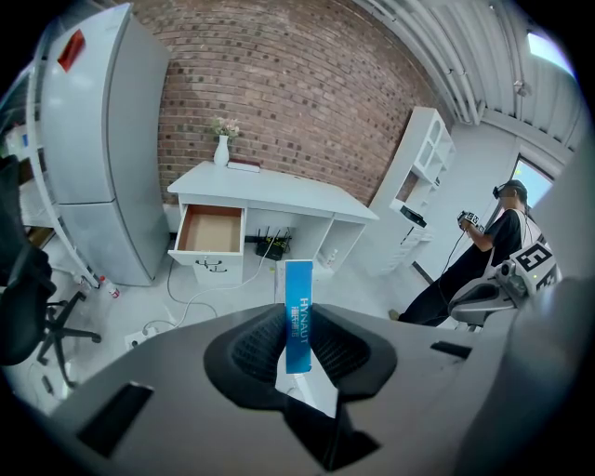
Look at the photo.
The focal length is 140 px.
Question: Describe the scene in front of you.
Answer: The room has a brick-patterned wall with a white desk against it, with an open drawer and a vase of flowers on top. A tall refrigerator and a dark office chair are on the left, and a white cabinet stands to the right of the desk. On the far right, someone in dark clothes and a headset is near a window.

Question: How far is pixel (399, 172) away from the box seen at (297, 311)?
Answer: 1879mm

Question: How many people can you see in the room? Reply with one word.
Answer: One

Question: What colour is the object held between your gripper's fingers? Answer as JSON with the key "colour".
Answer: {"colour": "blue"}

